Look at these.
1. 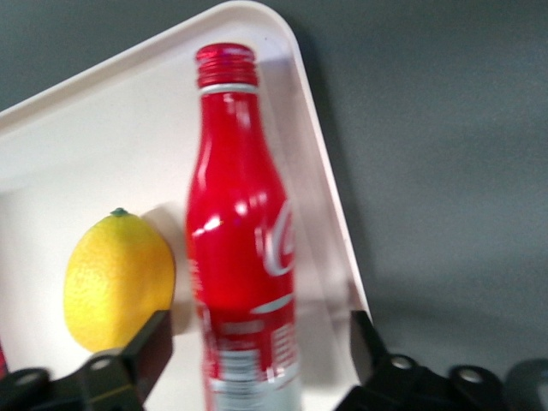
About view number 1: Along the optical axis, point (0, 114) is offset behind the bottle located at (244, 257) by 7.9 cm.
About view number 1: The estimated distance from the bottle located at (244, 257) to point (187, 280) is 7.8 cm.
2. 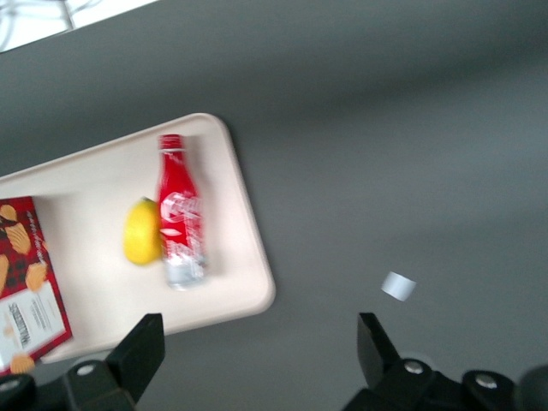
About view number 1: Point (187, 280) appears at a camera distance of 20.1 cm.
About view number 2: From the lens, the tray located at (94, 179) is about 45.2 cm away.
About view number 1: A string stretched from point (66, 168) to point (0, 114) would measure 5.7 cm.
